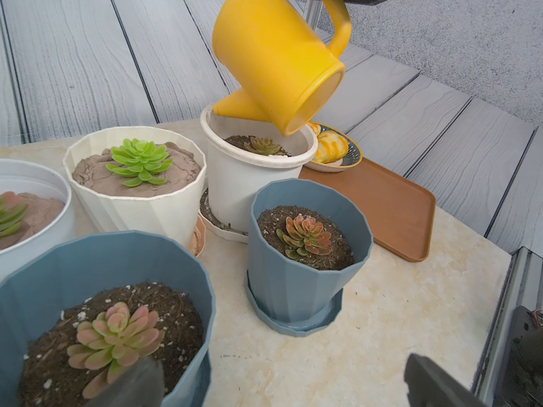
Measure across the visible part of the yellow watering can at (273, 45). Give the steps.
Real span ≈ 13.6 cm
Endpoints: (214, 27), (344, 67)
Span in the image = sqrt((344 - 214)^2 + (67 - 27)^2) = 136 px
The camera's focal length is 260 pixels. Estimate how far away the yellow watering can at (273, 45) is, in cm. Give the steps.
Distance = focal length * real span / span in the image = 260 * 13.6 / 136 = 26.0 cm
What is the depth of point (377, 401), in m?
0.294
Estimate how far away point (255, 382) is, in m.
0.276
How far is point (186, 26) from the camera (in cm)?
54.5
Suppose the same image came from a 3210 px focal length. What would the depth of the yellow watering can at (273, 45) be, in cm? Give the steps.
Distance = focal length * real span / span in the image = 3210 * 13.6 / 136 = 321.0 cm
